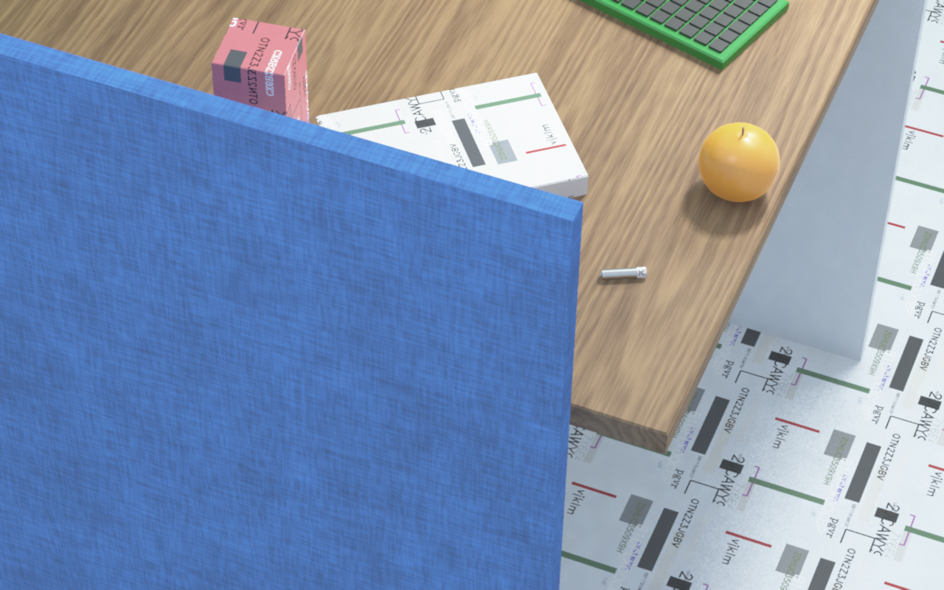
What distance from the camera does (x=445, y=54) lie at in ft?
9.12

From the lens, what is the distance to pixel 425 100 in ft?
8.82

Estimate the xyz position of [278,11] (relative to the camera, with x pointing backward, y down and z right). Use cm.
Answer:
(-282.5, -30.8, -21.0)

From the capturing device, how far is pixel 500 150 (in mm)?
2637

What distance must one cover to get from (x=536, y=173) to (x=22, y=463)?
65.4 centimetres

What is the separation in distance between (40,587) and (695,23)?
0.95 meters

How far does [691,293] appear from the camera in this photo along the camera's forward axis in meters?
2.54

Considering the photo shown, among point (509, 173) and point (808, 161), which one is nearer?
point (509, 173)

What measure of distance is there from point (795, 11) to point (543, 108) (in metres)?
0.34

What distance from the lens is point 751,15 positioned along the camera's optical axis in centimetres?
280.5

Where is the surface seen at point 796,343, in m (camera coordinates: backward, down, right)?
(-3.690, 0.069, 0.461)

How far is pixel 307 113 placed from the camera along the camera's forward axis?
8.395ft

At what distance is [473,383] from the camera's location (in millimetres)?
1915

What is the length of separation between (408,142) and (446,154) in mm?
43

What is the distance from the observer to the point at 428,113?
2.67m

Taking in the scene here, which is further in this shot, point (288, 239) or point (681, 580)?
point (681, 580)

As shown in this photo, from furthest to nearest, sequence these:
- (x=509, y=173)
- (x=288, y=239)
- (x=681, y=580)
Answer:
(x=681, y=580) → (x=509, y=173) → (x=288, y=239)

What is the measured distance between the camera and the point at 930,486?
3509 millimetres

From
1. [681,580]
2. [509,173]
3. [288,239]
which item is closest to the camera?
[288,239]

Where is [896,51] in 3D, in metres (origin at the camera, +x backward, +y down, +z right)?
(-3.267, -0.306, 0.533)

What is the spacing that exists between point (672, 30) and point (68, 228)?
99.4cm

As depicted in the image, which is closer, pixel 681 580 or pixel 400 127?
pixel 400 127

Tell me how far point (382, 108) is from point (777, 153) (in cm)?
40.9
